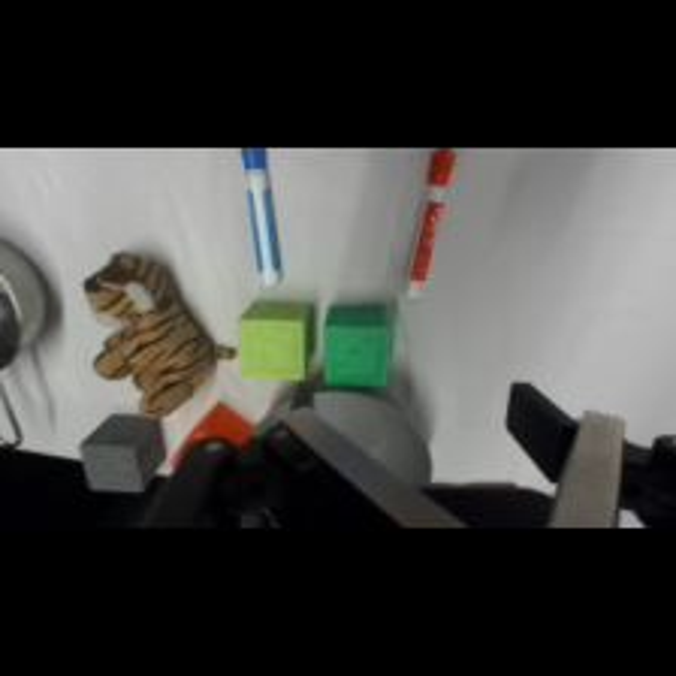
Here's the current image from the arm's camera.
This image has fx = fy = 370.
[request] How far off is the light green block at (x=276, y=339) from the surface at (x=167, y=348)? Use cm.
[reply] About 9.3 centimetres.
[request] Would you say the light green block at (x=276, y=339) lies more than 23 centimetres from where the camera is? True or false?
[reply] True.
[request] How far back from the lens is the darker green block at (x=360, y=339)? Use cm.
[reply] About 29.6 centimetres.
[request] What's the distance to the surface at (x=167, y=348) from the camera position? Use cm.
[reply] About 30.7 centimetres.
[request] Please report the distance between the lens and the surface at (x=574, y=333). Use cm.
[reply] About 34.3 centimetres.
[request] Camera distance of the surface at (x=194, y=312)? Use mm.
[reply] About 350 millimetres.
